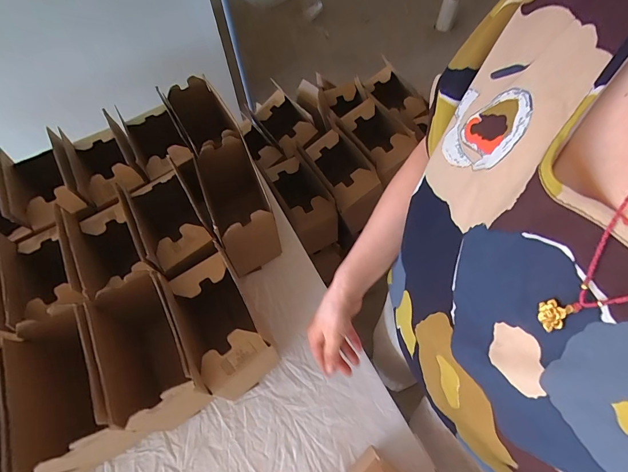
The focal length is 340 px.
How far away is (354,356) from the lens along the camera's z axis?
524 mm

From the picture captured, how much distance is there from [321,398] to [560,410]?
1.470ft

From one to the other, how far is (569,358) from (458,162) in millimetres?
164

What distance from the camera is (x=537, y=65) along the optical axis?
0.680ft

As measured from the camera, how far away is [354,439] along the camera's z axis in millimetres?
555

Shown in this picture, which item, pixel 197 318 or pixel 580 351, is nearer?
pixel 580 351

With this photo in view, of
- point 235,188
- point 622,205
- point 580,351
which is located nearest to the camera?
point 622,205

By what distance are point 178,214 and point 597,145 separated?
687mm

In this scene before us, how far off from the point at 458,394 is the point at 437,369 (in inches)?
1.21

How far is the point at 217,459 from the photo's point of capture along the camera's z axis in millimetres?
554

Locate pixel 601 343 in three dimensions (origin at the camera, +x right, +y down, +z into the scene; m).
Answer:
(0.145, 0.054, 0.170)

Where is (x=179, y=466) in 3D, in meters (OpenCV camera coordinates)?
(-0.221, 0.380, 0.556)

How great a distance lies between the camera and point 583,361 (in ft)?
0.587

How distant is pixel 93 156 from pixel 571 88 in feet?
2.776

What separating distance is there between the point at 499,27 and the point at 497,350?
23.3 cm

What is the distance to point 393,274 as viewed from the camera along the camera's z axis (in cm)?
45.6

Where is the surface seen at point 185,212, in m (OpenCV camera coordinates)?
(-0.271, -0.050, 0.710)

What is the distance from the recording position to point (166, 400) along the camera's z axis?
0.446m

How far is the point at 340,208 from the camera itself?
0.851 m

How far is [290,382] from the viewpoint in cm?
60.5

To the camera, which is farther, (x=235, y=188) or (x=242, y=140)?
(x=235, y=188)

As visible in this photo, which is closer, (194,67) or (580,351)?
(580,351)

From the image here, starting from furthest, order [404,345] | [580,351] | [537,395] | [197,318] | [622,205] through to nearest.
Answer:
[197,318], [404,345], [537,395], [580,351], [622,205]
